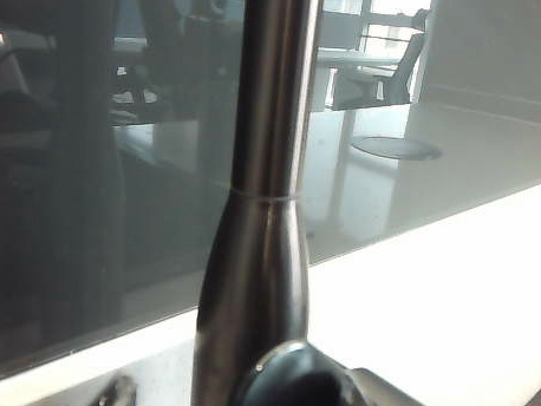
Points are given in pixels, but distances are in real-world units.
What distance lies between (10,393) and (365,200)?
23.5 cm

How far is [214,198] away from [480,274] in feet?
1.006

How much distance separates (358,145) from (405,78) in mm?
58

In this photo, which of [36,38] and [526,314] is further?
[526,314]

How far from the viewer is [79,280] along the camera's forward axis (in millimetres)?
230

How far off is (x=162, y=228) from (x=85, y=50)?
87 mm

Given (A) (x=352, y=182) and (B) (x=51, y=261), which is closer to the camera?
(B) (x=51, y=261)

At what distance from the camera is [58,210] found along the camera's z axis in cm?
21.3

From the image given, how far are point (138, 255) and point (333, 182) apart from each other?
137 mm

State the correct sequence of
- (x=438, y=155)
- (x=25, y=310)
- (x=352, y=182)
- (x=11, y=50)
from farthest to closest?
(x=438, y=155)
(x=352, y=182)
(x=25, y=310)
(x=11, y=50)

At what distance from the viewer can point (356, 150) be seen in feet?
1.113

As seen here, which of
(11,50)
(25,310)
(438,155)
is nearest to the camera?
(11,50)

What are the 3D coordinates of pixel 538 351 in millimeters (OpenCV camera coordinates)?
(185, 103, 372)

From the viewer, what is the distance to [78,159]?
0.211 meters

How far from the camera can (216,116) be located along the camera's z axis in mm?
250

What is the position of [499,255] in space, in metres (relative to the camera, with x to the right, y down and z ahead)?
(0.210, 0.048, 0.491)

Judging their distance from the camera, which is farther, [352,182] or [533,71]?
[533,71]

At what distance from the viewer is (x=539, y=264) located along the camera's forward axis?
0.516 meters

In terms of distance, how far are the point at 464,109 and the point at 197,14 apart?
27.0 cm

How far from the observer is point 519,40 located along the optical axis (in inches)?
17.64

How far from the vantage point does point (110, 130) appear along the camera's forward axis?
8.52 inches

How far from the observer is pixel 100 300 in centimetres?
24.0

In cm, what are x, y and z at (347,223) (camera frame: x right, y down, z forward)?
(5.2, 1.4, 35.6)
